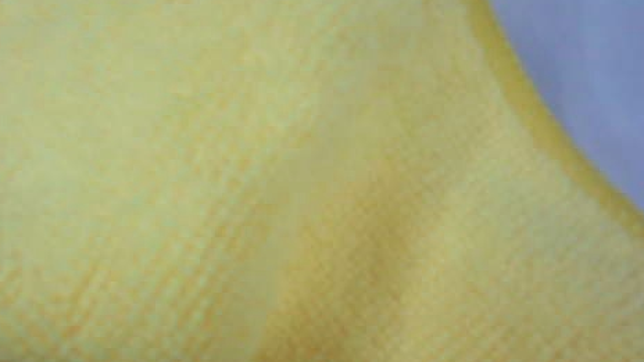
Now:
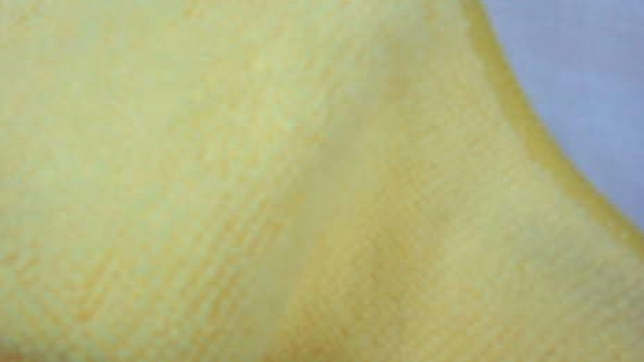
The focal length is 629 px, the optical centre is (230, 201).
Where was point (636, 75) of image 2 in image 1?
out of view
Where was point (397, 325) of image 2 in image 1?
moved
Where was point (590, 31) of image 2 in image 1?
out of view
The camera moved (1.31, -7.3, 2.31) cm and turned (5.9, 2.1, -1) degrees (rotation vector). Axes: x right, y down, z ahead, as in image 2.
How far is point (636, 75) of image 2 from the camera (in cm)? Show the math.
In image 1: out of view, so can't triangulate
Depth ≈ 12.5 cm
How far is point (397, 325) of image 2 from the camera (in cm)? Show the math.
In image 1: it moved, so can't triangulate
Depth ≈ 10.3 cm
